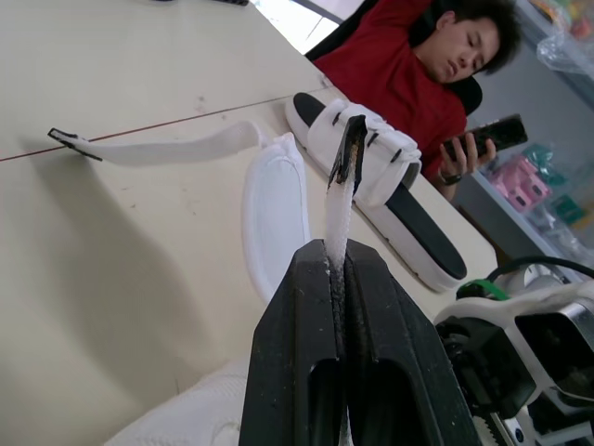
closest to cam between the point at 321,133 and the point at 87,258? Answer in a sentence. That's the point at 87,258.
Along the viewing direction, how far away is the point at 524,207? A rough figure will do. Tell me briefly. Approximately 130cm.
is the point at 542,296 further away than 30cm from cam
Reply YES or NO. NO
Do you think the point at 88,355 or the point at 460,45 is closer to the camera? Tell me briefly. the point at 88,355
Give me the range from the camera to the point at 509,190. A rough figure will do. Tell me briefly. 130cm.
